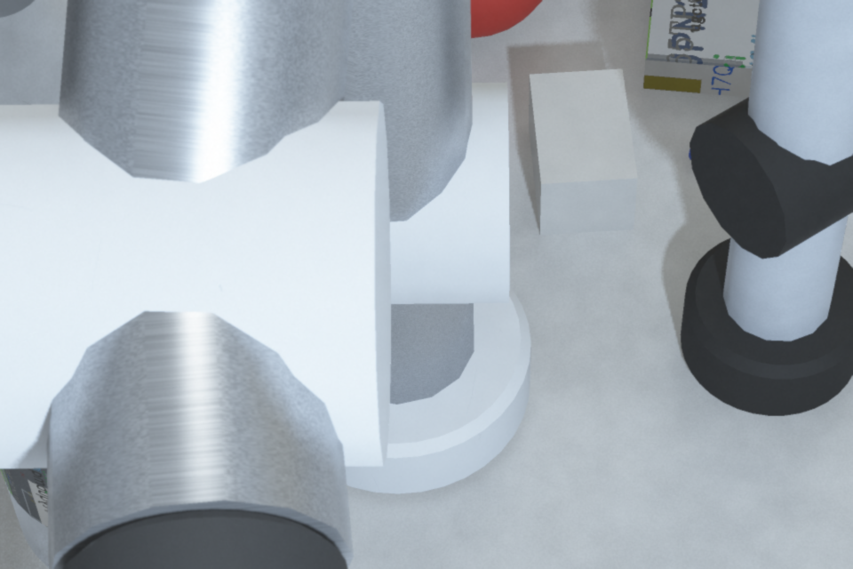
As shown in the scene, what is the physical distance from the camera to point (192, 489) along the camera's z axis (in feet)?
1.464

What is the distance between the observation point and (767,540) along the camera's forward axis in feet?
2.927

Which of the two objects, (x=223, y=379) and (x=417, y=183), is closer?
(x=223, y=379)

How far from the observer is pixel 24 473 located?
2.724 feet

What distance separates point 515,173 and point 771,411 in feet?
0.537

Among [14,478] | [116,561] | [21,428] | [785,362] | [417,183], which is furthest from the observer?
[785,362]

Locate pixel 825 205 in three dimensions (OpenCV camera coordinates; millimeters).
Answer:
(143, -28, 822)

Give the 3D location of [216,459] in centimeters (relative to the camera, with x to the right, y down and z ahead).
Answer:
(-4.1, 3.4, 45.0)

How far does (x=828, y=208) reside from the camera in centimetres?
82.3

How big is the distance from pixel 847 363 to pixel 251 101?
19.12 inches

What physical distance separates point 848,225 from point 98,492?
0.587 m

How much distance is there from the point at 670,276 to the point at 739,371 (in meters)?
0.078

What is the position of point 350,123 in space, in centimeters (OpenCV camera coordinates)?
(-1.6, -3.4, 48.6)

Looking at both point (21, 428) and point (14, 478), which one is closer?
point (21, 428)

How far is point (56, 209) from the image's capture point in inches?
18.53

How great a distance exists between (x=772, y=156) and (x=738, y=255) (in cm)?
7.7

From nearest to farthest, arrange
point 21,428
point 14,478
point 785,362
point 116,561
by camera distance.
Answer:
point 116,561, point 21,428, point 14,478, point 785,362

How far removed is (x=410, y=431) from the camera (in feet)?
2.902

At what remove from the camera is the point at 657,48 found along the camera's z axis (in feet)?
3.327

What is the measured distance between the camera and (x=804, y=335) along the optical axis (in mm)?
905

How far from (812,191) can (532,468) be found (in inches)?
6.85

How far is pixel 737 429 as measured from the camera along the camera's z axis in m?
0.922

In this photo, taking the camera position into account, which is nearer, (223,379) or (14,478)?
(223,379)
